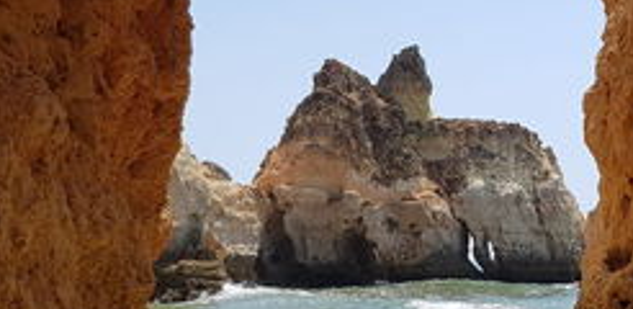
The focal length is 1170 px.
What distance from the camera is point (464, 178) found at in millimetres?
61326

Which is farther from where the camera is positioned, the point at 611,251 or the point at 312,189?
the point at 312,189

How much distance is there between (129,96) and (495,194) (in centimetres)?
5473

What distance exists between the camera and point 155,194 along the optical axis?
763 cm

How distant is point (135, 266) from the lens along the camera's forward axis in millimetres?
5993

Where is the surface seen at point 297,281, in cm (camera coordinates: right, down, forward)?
(-95, 645, 5976)

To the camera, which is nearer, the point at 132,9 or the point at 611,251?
the point at 132,9

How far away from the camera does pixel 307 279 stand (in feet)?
194

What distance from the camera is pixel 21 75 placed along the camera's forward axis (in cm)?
515

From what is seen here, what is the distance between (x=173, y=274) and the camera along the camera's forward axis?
50.8m

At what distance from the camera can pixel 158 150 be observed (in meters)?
7.52

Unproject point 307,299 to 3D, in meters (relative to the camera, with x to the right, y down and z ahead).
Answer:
(-0.36, 6.02, 48.74)

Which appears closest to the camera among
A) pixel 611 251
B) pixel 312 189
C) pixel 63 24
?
pixel 63 24

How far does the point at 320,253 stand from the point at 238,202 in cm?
992

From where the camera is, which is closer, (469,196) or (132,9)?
(132,9)

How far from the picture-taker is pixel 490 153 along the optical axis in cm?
6172

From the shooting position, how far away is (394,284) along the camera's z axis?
58.5 meters

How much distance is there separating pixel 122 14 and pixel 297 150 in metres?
51.4

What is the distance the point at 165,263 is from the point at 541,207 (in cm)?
2063

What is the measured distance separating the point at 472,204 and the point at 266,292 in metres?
12.3

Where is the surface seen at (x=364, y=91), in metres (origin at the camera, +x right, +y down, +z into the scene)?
(2.56, -3.33, 62.68)

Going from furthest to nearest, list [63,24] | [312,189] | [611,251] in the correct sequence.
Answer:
[312,189] → [611,251] → [63,24]

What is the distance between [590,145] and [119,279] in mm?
7390
